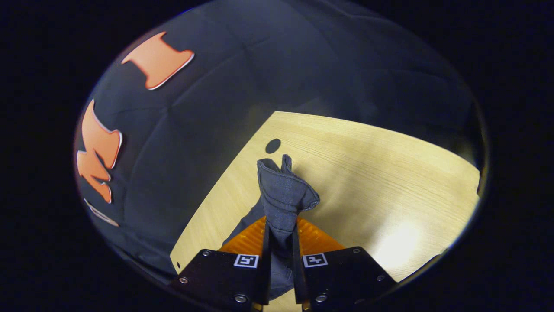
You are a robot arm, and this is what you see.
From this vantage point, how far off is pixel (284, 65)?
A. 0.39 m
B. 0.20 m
A
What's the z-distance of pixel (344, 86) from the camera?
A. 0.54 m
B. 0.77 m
A
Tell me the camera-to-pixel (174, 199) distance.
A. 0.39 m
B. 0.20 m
A
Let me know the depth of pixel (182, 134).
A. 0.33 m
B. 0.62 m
A
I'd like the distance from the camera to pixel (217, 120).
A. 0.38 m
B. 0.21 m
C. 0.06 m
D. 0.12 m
A
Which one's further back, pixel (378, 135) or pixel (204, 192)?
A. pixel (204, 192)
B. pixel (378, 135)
A
